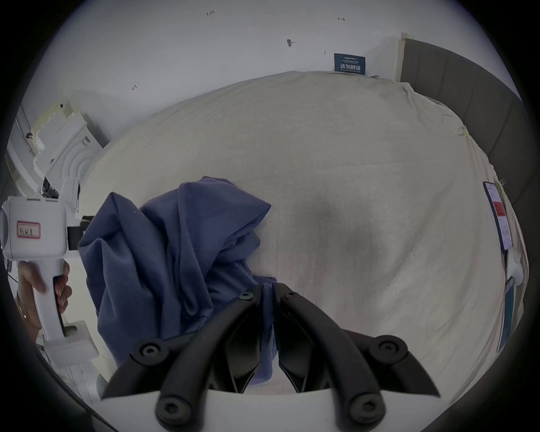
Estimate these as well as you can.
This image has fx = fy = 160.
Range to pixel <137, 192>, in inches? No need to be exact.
Close to 10in.
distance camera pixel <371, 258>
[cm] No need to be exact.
About 14cm from the camera.
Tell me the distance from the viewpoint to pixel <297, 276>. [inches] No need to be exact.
Roughly 6in from the viewpoint.
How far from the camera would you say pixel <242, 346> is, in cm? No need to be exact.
It's roughly 6cm from the lens.
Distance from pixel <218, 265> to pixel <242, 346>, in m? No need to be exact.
About 0.09m apart.
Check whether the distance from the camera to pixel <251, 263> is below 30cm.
yes
